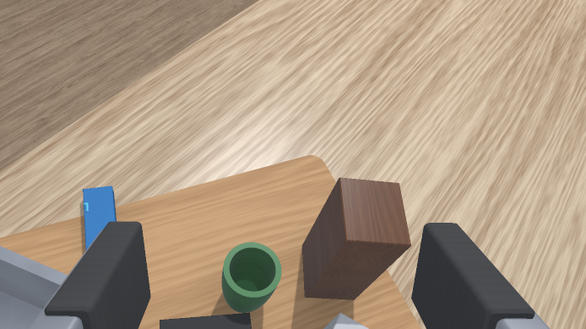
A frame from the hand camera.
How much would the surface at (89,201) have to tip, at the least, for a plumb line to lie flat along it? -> Approx. 90 deg
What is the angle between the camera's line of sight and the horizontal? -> Approx. 52 deg
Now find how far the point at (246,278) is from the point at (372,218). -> Approx. 14.1 centimetres
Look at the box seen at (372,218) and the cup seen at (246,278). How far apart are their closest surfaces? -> Approx. 3.4 centimetres
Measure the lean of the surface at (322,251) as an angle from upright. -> Approx. 0 deg
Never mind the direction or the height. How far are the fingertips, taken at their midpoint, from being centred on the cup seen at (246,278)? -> Approx. 9.5 centimetres
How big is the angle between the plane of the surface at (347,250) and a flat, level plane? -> Approx. 90 deg
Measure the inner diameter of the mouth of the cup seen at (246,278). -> Approx. 3.7 centimetres
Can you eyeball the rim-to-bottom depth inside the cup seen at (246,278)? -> Approx. 5.9 centimetres
